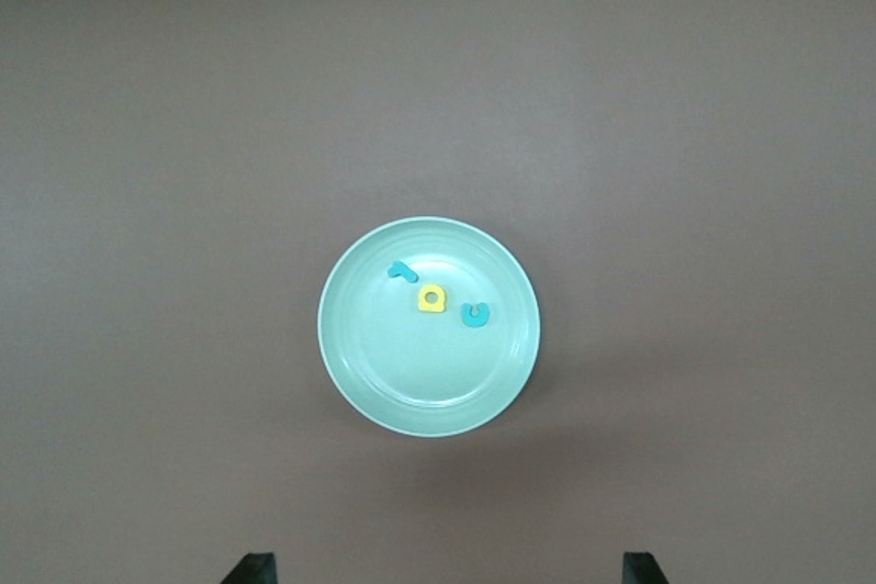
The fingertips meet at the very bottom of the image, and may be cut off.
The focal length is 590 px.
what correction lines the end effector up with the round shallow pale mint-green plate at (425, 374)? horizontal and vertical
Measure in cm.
left by 4.9, up by 0.1
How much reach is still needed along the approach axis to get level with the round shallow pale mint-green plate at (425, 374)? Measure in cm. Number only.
38.2
